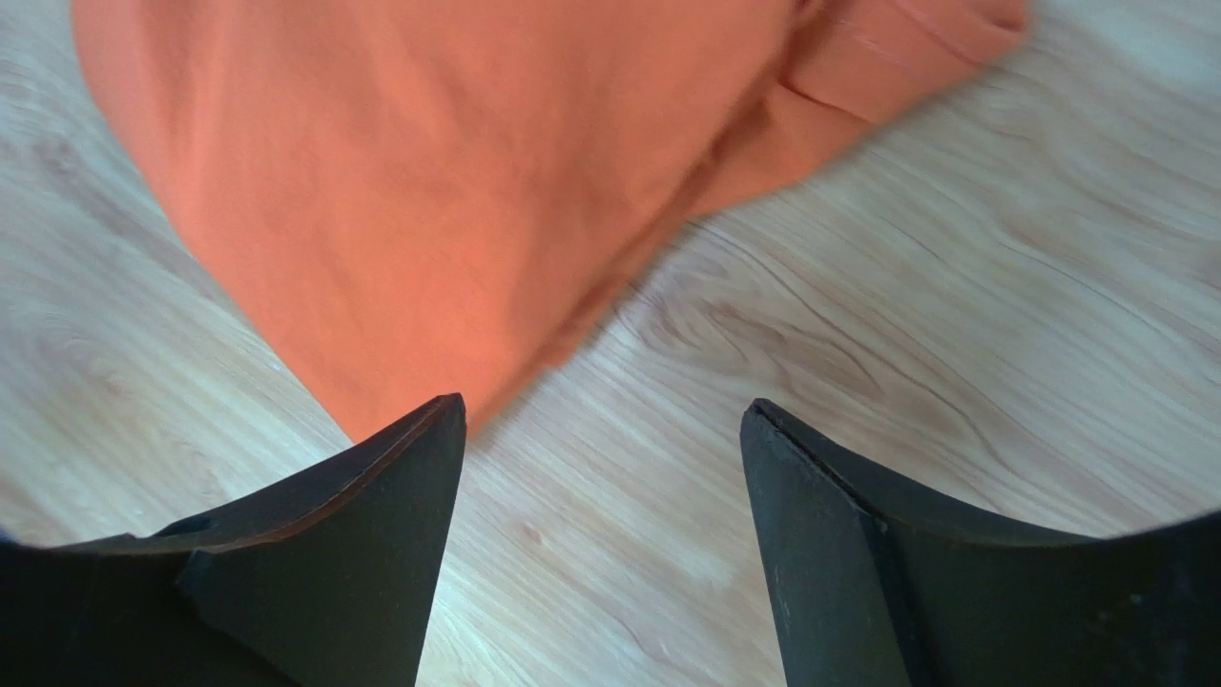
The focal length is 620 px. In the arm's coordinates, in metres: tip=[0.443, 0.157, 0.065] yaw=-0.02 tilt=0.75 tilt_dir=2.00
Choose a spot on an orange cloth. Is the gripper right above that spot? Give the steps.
Orange cloth: pixel (430, 163)
Where the gripper would land: (661, 362)
Error right in the picture ~ -0.048 m
Error up in the picture ~ 0.059 m
Picture right, in the arm's axes = (cos(yaw), sin(yaw)) = (cos(-0.02), sin(-0.02)) = (1.000, -0.020)
Picture up, in the arm's axes = (-sin(yaw), cos(yaw)) = (0.020, 1.000)
Move = error right * picture right + error up * picture up = -0.048 * (1.000, -0.020) + 0.059 * (0.020, 1.000) = (-0.047, 0.060) m
Goal = tip + move = (0.443, 0.157) + (-0.047, 0.060) = (0.396, 0.217) m
Distance to move = sqrt((-0.047)**2 + 0.060**2) = 0.076 m
Lined up (within 0.02 m)? 0.076 >= 0.02, so no
